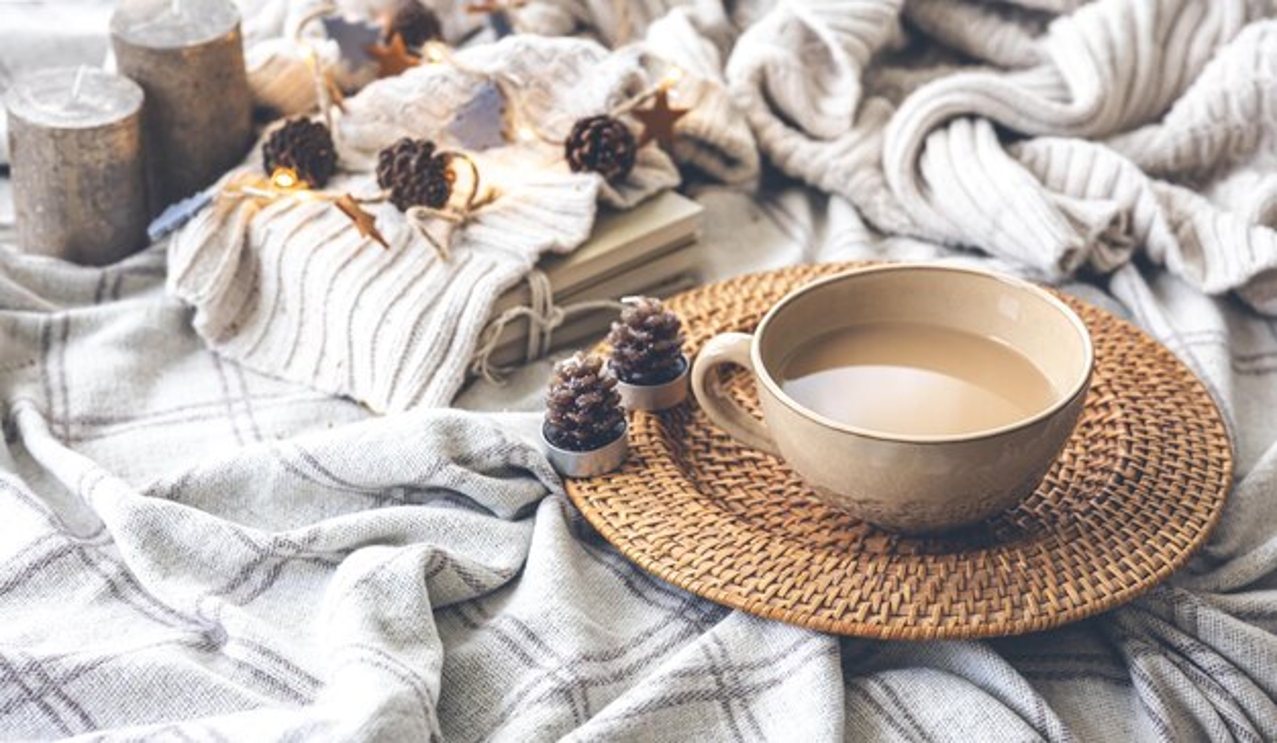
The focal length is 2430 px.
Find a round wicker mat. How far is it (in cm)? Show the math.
Pixel: (947, 578)
Edge pixels: (580, 505), (1222, 499)
Size in the image = sqrt((1222 - 580)^2 + (505 - 499)^2) = 642 px
Real size ≈ 23.9 cm
Distance = focal length * real size / size in the image = 2430 * 23.9 / 642 = 90.5 cm
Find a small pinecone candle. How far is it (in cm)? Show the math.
Pixel: (582, 405)
Edge pixels: (582, 354), (582, 450)
Size in the image = 450 - 354 = 96 px
Real size ≈ 3.7 cm
Distance = focal length * real size / size in the image = 2430 * 3.7 / 96 = 93.7 cm
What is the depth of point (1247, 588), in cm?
92.2
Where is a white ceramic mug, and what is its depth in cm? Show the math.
Pixel: (888, 456)
Edge pixels: (696, 394), (1084, 394)
Size in the image = 1084 - 696 = 388 px
Real size ≈ 14.0 cm
Distance = focal length * real size / size in the image = 2430 * 14.0 / 388 = 87.7 cm
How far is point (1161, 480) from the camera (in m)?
0.919
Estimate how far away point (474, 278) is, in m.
1.031
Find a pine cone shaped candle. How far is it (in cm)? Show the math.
Pixel: (649, 356)
Edge pixels: (641, 299), (655, 409)
Size in the image = sqrt((655 - 641)^2 + (409 - 299)^2) = 111 px
Real size ≈ 4.4 cm
Distance = focal length * real size / size in the image = 2430 * 4.4 / 111 = 96.3 cm
